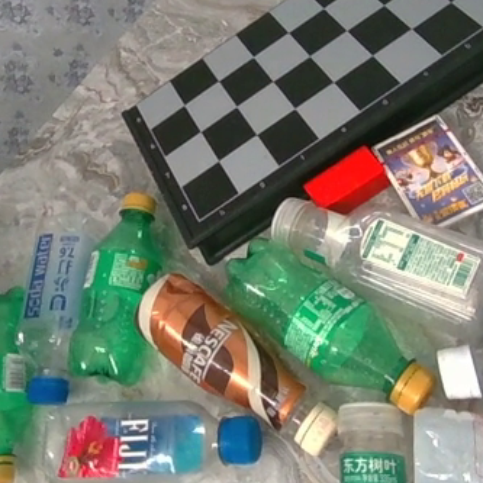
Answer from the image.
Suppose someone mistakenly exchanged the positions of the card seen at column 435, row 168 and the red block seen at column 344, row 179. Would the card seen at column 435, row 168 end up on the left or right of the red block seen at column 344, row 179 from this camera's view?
left
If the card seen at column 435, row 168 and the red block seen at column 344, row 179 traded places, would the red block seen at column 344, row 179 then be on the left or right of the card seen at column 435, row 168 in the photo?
right
